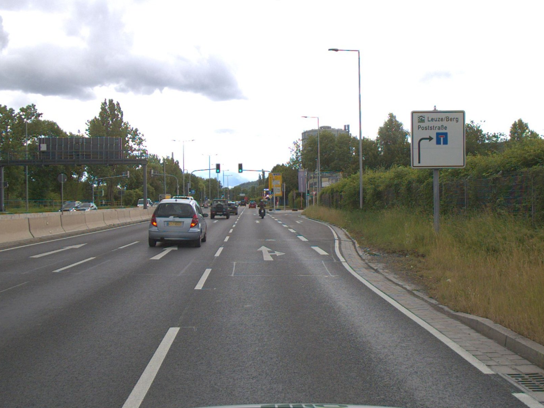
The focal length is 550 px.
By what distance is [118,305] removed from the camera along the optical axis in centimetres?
807

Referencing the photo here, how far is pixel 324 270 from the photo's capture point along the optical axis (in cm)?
1262

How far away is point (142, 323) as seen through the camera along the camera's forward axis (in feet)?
22.8

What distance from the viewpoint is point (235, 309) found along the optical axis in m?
7.89

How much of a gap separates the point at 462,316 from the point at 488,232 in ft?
24.7

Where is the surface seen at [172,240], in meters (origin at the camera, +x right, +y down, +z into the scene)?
(-3.21, 1.13, 17.67)

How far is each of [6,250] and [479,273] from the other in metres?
13.3

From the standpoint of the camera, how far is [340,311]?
7.74 metres

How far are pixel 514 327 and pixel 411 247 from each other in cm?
1077

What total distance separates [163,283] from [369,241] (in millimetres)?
12790

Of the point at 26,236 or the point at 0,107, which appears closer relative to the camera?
the point at 26,236

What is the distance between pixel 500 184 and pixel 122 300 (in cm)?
1344

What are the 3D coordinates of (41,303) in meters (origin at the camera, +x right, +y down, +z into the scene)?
(-3.45, 1.41, 8.25)

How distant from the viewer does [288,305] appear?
8157 millimetres

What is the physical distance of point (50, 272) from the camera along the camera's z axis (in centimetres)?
1165

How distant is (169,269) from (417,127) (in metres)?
9.39

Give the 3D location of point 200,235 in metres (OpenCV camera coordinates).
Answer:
(-2.38, 0.98, 18.19)

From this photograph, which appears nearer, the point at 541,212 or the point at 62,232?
the point at 541,212

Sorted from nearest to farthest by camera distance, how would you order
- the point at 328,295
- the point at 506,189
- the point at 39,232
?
the point at 328,295 → the point at 506,189 → the point at 39,232

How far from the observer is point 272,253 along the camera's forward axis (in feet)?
54.9

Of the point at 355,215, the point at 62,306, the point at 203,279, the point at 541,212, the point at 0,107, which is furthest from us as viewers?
the point at 0,107

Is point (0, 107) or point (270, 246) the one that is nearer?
point (270, 246)

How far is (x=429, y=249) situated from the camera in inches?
616
